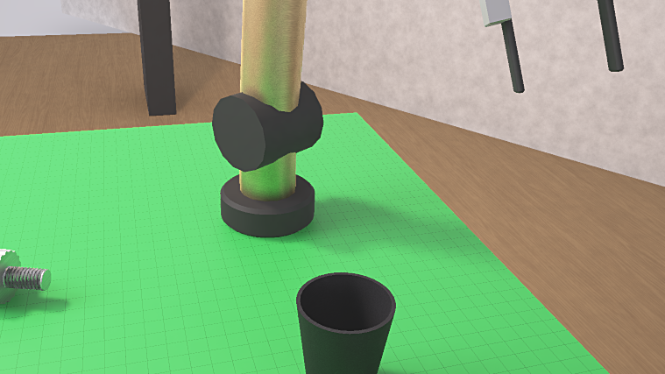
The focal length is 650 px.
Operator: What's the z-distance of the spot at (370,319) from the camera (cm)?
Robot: 50.3 cm.
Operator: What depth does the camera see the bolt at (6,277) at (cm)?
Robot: 56.1 cm.
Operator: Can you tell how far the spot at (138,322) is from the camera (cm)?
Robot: 56.1 cm.
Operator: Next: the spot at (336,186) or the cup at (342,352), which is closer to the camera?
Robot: The cup at (342,352).
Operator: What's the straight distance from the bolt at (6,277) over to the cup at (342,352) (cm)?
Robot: 31.5 cm.
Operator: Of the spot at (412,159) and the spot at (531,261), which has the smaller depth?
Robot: The spot at (531,261).
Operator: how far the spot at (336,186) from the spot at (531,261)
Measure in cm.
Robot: 149.9 cm.
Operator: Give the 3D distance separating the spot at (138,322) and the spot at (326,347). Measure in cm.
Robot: 19.9 cm.
